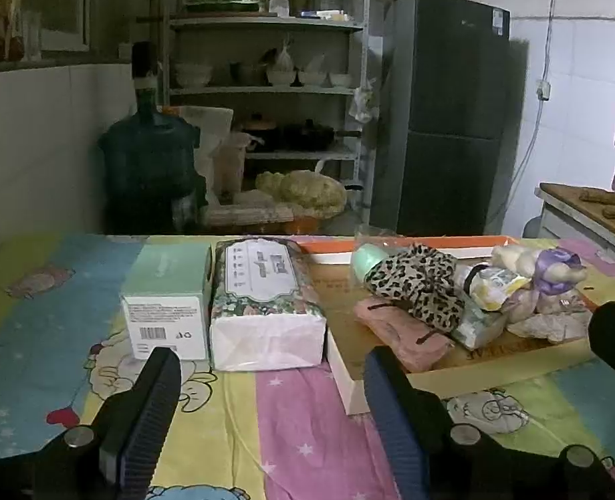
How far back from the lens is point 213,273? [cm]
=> Estimated at 35.1 cm.
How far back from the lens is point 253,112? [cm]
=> Estimated at 212.7 cm.
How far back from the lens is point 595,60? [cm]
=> Estimated at 137.3 cm.
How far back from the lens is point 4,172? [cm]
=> Estimated at 50.7 cm.
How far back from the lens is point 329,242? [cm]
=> Estimated at 46.5 cm.
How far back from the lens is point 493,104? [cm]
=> Estimated at 191.6 cm.
